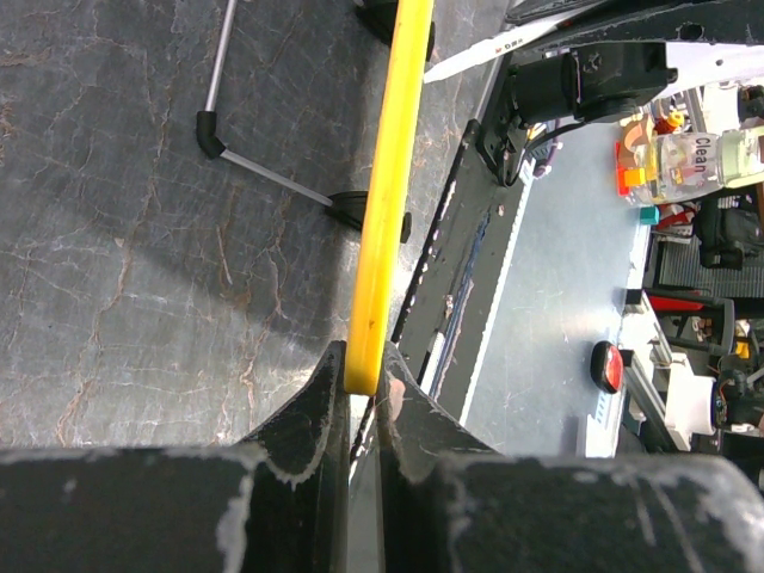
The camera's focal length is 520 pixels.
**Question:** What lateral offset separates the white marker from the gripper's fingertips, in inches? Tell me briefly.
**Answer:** From here, 3.0 inches right.

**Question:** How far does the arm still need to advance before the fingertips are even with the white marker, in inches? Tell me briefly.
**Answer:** Still 7.0 inches.

